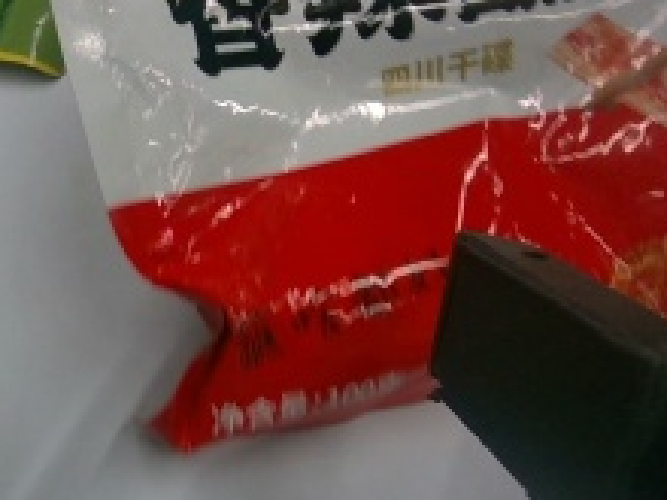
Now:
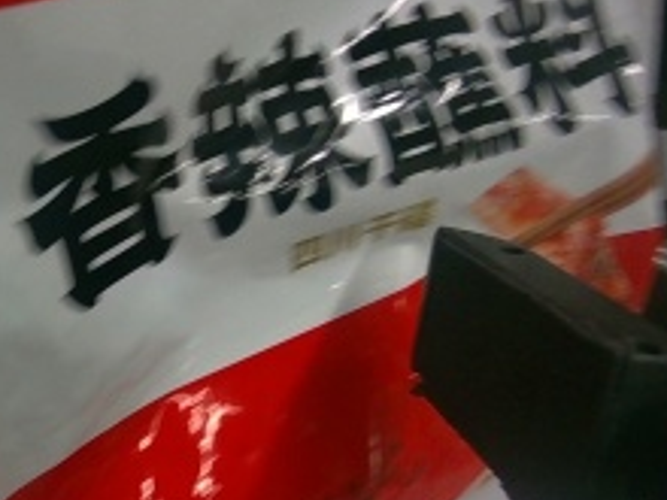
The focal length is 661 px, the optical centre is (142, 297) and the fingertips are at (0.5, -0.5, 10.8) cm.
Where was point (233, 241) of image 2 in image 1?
[328, 60]
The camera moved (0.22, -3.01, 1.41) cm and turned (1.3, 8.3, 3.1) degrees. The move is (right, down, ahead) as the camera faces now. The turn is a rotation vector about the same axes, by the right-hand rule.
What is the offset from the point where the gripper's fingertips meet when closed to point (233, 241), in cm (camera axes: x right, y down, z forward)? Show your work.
Match in image 1: (328, 60)
Lens distortion: small
With the camera's turn undone = (328, 60) rotated by (-1.3, -8.3, -3.1) degrees = (215, 76)
Disparity in y = 76 - 241 = -165 px
Pixels from centre = 76 - 297 = -221 px
Depth = (focal length * move down - pixels from centre * move ahead) / disparity = (661 * (-3.01) - (-221) * 1.41) / (-165) = (-1989.61 - (-311.61)) / (-165) = -1678 / (-165) = 10.2 cm
Right of the camera = (x - centre x) * depth / focal length = (233 - 142) * 10.2 / 661 = 1.4 cm
Down from the camera = (y - centre y) * depth / focal length = (241 - 297) * 10.2 / 661 = -0.9 cm
Offset = (right, down, depth) - fingertips = (1.4, -0.9, 10.2) - (0.5, -0.5, 10.8) = (0.9, -0.4, -0.6) cm
Between the fingers? yes
